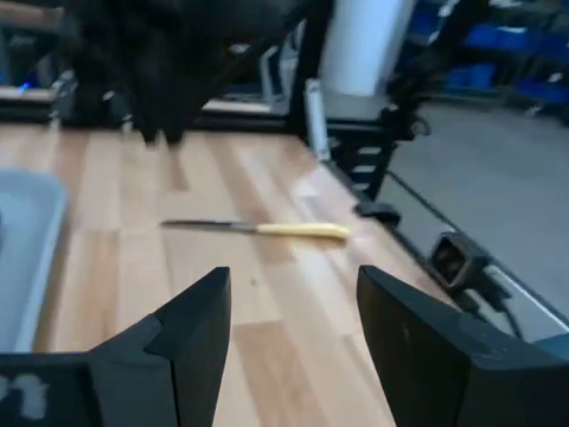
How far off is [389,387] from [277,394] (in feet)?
0.676

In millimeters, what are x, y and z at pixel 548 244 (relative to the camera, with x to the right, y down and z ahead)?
(1666, 199, 2502)

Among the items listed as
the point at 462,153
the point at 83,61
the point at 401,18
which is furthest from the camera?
the point at 401,18

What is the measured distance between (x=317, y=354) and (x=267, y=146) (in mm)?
437

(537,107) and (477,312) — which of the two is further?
(537,107)

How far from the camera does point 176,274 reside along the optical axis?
13.95 inches

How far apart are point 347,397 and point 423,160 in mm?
3391

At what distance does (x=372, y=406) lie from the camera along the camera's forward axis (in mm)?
278

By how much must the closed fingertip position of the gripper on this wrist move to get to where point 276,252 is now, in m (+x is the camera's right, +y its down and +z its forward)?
(-0.013, 0.021, 0.305)

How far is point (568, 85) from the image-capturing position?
4.963 metres

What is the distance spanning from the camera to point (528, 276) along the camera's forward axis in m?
2.151

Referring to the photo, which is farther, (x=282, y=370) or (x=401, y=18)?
(x=401, y=18)

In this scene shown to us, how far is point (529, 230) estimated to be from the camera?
2632 mm

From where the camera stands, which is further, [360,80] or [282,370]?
[360,80]

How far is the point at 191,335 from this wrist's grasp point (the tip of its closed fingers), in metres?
0.049

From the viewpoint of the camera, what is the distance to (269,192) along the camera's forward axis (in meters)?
0.528

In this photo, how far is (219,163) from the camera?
581 mm

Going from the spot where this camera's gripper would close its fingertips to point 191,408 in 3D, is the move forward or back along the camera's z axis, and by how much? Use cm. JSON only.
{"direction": "back", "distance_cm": 4.4}

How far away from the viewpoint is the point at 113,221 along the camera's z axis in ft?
1.331

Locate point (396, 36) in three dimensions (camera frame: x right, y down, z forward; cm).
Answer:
(132.9, -211.6, 465.6)

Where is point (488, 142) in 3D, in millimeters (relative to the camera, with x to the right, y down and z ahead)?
(2185, -756, 4225)

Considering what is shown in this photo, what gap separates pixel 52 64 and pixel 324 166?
2471 mm

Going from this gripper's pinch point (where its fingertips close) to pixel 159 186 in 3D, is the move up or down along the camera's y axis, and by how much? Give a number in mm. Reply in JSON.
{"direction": "up", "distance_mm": 55}

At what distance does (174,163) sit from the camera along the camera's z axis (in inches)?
21.75

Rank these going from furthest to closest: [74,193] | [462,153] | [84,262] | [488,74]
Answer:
1. [488,74]
2. [462,153]
3. [74,193]
4. [84,262]

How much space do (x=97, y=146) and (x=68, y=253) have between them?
255 millimetres

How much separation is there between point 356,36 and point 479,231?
288.4cm
